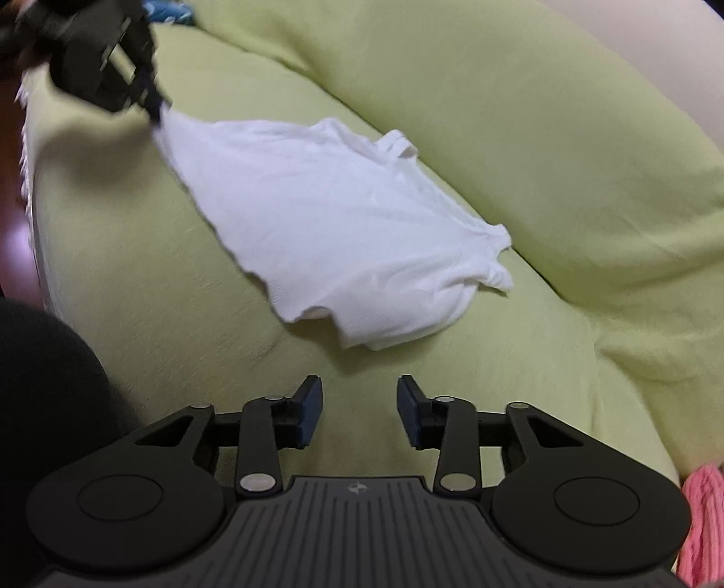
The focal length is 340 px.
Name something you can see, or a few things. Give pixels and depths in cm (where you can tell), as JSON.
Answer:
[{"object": "shirt", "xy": [326, 217]}, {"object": "pink cloth", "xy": [704, 520]}, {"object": "green sofa backrest", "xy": [521, 113], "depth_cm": 44.3}]

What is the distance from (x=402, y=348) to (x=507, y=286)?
0.687 ft

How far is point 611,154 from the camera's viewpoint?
38.3 cm

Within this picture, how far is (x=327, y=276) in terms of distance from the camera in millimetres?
223

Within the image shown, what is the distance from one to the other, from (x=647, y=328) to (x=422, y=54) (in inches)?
24.72

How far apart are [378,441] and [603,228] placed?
0.498 metres

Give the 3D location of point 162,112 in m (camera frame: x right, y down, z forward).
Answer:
(-0.173, -0.170, 0.217)

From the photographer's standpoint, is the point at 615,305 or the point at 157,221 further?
the point at 615,305

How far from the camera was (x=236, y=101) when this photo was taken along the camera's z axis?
0.399 m

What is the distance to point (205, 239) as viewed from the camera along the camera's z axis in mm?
202

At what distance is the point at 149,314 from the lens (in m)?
0.155

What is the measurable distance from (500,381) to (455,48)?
21.78 inches

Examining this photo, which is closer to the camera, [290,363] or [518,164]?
[290,363]

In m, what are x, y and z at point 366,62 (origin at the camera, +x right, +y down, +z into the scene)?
(0.005, -0.501, 0.554)

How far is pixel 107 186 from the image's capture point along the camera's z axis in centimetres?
18.7

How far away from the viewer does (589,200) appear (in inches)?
17.10

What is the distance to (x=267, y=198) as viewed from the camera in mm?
250

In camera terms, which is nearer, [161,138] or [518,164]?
[161,138]
